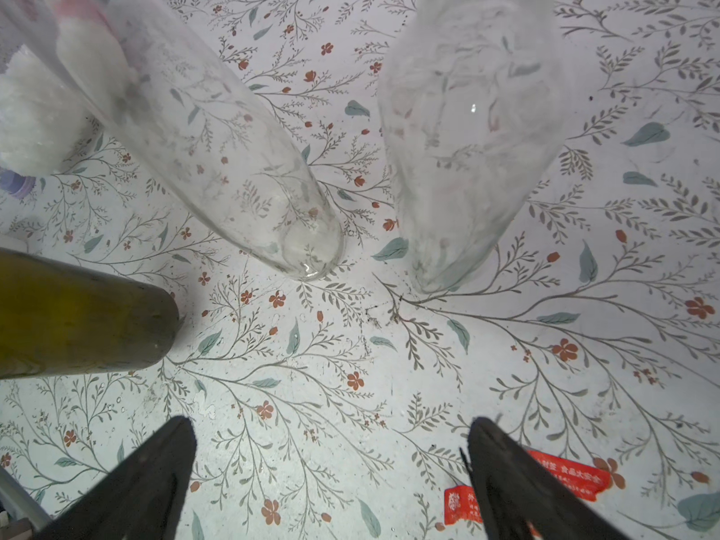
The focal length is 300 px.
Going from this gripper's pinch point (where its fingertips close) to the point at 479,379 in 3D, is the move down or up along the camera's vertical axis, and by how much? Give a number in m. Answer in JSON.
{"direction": "down", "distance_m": 0.032}

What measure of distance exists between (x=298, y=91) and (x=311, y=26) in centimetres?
9.6

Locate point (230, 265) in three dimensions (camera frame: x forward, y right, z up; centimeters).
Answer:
(32.0, -14.3, 0.5)

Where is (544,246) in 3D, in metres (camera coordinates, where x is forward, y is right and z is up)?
(0.270, 0.153, 0.019)

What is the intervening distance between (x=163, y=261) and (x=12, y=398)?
0.247 metres

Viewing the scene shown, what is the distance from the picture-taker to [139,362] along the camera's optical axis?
10.48 inches

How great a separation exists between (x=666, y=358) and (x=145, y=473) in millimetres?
317

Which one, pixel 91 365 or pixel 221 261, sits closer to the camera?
pixel 91 365

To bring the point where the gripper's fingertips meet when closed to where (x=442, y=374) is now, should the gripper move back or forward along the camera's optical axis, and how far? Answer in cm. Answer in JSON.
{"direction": "forward", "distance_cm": 16.4}

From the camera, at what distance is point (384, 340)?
0.273 metres

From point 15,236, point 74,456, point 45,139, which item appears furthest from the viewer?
point 15,236

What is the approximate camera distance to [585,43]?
31.0cm

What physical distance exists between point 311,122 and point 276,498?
357mm

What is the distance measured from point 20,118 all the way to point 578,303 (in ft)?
1.878

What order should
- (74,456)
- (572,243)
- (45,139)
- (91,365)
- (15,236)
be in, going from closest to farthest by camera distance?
1. (91,365)
2. (572,243)
3. (74,456)
4. (45,139)
5. (15,236)

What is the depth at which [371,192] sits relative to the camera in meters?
0.311

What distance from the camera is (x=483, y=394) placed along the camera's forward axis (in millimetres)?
251

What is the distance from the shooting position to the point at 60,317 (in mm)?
185

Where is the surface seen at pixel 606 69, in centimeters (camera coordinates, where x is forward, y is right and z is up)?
(29.9, 22.5, 17.3)

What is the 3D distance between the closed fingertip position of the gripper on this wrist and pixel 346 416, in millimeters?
181

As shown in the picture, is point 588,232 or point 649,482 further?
point 588,232

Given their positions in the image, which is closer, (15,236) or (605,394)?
(605,394)

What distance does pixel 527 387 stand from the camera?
0.247 metres

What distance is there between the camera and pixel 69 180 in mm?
405

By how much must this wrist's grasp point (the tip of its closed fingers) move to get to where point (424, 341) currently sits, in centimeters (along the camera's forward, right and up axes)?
(17.2, 6.3, -0.8)

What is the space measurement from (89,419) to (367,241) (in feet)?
1.156

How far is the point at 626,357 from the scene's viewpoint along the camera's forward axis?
243mm
